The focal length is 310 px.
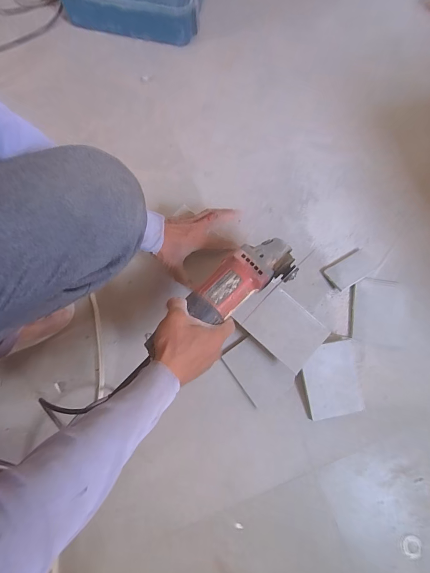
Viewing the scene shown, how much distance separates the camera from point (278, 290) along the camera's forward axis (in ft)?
1.773

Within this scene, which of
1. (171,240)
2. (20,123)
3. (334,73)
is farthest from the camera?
(334,73)

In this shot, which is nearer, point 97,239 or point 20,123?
point 97,239

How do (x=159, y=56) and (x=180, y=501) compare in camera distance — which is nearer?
(x=180, y=501)

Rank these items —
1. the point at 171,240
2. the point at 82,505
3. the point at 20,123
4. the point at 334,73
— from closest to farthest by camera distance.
the point at 82,505
the point at 20,123
the point at 171,240
the point at 334,73

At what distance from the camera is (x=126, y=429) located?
0.303 m

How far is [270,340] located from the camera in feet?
1.709

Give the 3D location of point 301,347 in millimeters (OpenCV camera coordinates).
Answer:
(141, 100, 514)

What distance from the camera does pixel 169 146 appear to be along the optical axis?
679 mm

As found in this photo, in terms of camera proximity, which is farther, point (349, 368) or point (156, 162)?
point (156, 162)

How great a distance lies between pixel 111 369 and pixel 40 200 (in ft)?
1.197

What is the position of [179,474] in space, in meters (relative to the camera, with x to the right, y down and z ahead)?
(-0.057, 0.304, 0.508)

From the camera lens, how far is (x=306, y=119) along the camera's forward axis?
706 millimetres

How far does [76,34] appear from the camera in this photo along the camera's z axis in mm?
742

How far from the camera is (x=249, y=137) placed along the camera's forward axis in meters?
0.698

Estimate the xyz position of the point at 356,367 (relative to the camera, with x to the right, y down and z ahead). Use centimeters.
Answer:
(24.5, 14.0, 54.4)

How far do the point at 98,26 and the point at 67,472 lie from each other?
3.006ft

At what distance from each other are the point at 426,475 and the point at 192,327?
467 mm

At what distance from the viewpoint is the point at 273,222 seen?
0.634 m

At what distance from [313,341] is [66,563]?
497mm

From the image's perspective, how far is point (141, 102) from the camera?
710 millimetres

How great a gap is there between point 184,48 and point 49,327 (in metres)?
0.699

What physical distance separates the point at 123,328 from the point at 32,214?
347 millimetres
